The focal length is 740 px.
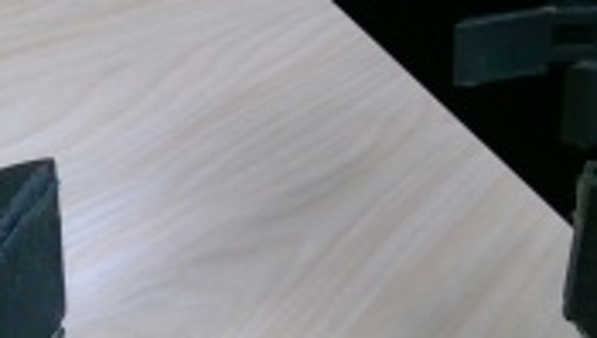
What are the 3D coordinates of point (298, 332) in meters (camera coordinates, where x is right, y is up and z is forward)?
(-0.001, -0.077, 0.349)

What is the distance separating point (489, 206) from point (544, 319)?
0.085 m

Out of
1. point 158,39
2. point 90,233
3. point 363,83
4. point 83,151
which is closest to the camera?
point 90,233

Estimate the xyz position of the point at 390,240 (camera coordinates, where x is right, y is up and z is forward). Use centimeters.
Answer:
(5.1, -4.1, 42.6)

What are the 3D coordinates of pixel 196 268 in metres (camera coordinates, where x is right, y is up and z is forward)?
(-0.048, -0.046, 0.343)

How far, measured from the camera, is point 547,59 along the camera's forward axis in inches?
11.40

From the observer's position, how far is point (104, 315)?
303 mm

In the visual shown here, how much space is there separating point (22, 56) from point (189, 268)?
143 mm

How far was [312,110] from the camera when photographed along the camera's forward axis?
0.471m

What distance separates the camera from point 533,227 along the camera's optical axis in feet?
1.679

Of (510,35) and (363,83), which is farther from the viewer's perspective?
(363,83)

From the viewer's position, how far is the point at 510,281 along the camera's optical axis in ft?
1.503

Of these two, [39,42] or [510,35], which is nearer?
[510,35]

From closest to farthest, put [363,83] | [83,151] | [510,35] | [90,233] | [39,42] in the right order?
1. [510,35]
2. [90,233]
3. [83,151]
4. [39,42]
5. [363,83]

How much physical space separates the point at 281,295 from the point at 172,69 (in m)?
0.152

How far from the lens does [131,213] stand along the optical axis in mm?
345

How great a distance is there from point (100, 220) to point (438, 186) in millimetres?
237

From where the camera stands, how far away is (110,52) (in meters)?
0.411

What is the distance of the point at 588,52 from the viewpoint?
0.953 ft

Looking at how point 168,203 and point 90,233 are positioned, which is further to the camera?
point 168,203

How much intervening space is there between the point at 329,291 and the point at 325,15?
0.840ft

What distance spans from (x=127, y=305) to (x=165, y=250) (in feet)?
0.121

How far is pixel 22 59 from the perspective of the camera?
37.5cm
